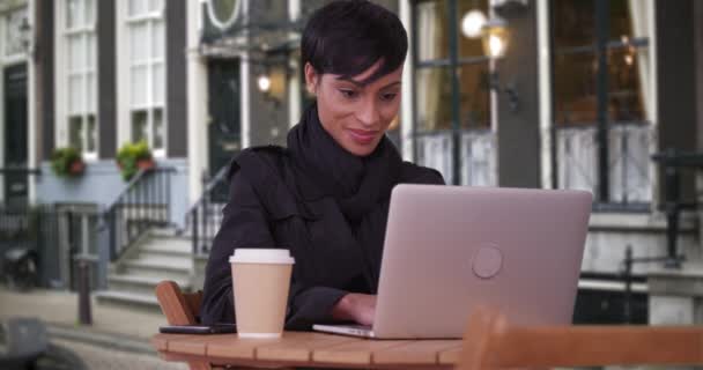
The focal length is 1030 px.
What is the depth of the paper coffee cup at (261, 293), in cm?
144.7
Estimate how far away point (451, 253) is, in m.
1.395
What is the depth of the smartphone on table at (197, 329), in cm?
154.6
